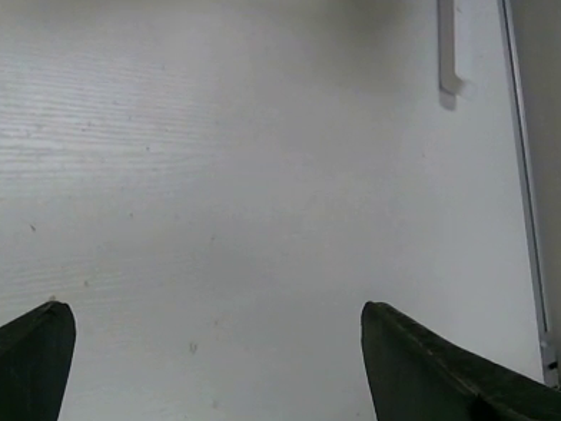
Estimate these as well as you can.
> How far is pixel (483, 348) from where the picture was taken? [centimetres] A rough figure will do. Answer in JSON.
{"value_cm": 62}
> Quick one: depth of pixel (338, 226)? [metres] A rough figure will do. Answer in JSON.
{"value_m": 0.51}
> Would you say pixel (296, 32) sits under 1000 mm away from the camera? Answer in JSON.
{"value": true}
